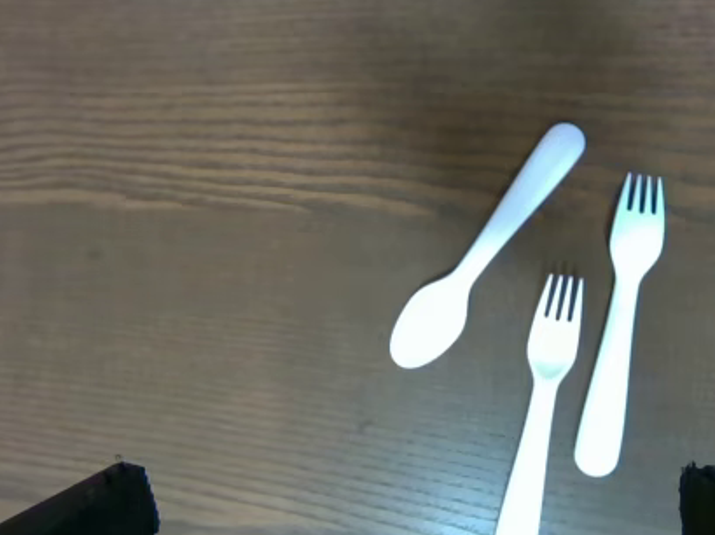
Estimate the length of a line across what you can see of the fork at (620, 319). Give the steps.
Physical size ~ 16.0 cm
Edges: (590, 473), (649, 177)
Size in the image = sqrt((649 - 590)**2 + (473 - 177)**2) = 302 px
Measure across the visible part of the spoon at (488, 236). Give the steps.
Physical size ~ 16.2 cm
Edges: (401, 366), (565, 123)
Size in the image = sqrt((565 - 401)**2 + (366 - 123)**2) = 293 px
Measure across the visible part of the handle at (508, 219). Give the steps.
Physical size ~ 10.4 cm
Edges: (465, 281), (576, 125)
Size in the image = sqrt((576 - 465)**2 + (281 - 125)**2) = 191 px
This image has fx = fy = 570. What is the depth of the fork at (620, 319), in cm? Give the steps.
Distance from the camera = focal length * physical size / size in the image = 570 * 16.0 / 302 = 30.2 cm
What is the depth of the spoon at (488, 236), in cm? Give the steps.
Distance from the camera = focal length * physical size / size in the image = 570 * 16.2 / 293 = 31.5 cm
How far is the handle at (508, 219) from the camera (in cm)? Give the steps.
Distance from the camera = focal length * physical size / size in the image = 570 * 10.4 / 191 = 31.0 cm
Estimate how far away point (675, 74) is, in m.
0.305
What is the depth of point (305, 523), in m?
0.323
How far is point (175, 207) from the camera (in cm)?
35.5
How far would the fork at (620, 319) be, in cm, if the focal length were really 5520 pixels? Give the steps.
Distance from the camera = focal length * physical size / size in the image = 5520 * 16.0 / 302 = 292.5 cm
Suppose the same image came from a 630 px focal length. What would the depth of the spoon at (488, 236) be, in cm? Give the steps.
Distance from the camera = focal length * physical size / size in the image = 630 * 16.2 / 293 = 34.8 cm
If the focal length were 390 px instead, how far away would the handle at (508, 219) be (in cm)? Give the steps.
Distance from the camera = focal length * physical size / size in the image = 390 * 10.4 / 191 = 21.2 cm
